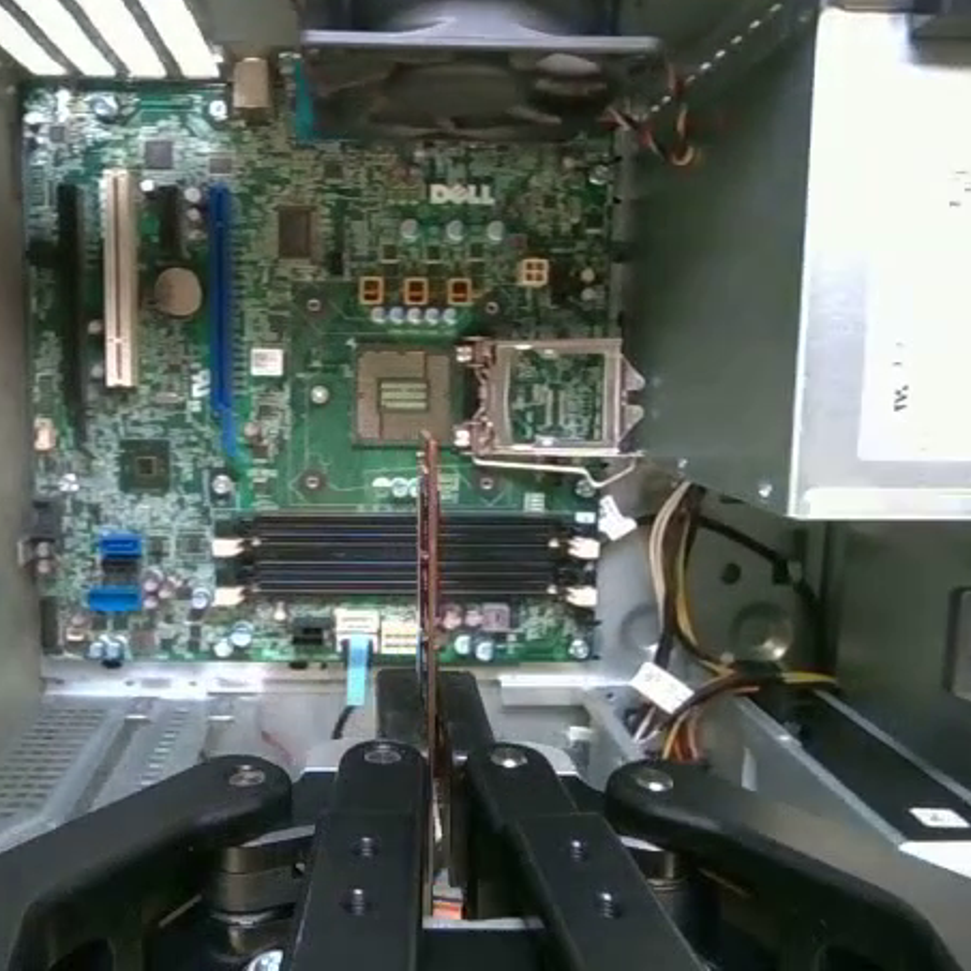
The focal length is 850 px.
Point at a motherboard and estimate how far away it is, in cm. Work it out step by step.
Location: (271, 305)
Endpoints: (31, 372), (618, 372)
Size in the image = 618 - 31 = 587 px
Actual size ≈ 24.5 cm
Depth = focal length × actual size / size in the image = 850 × 24.5 / 587 = 35.5 cm
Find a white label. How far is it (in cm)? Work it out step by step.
Location: (952, 279)
Endpoints: (937, 459), (962, 171)
Size in the image = √((962 - 937)² + (459 - 171)²) = 289 px
Actual size ≈ 7.4 cm
Depth = focal length × actual size / size in the image = 850 × 7.4 / 289 = 21.8 cm
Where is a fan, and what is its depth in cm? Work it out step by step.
Location: (457, 39)
Endpoints: (303, 41), (656, 41)
Size in the image = 656 - 303 = 353 px
Actual size ≈ 8.8 cm
Depth = focal length × actual size / size in the image = 850 × 8.8 / 353 = 21.2 cm
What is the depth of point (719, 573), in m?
0.384
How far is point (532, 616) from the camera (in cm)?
37.5
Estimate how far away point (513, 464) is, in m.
0.365
